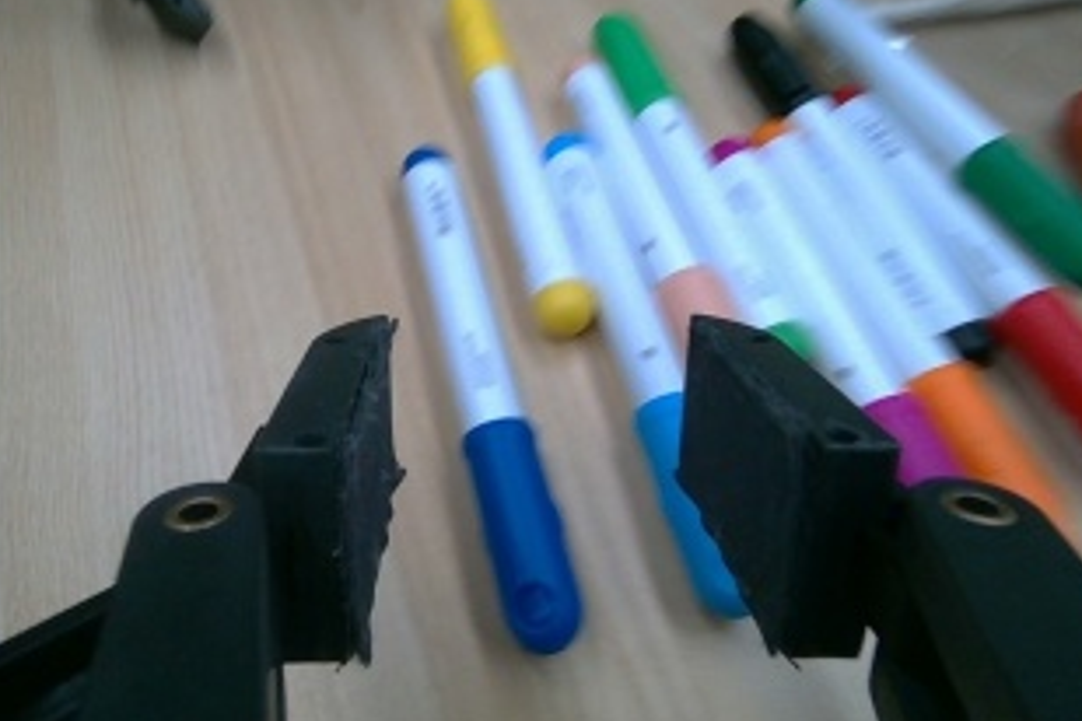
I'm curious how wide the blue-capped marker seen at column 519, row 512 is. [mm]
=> approx. 13mm
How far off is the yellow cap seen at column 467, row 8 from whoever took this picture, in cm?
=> approx. 24.6cm
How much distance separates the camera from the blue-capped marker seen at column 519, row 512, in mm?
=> approx. 156mm
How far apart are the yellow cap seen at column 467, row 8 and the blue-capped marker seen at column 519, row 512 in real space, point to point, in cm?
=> approx. 16.7cm
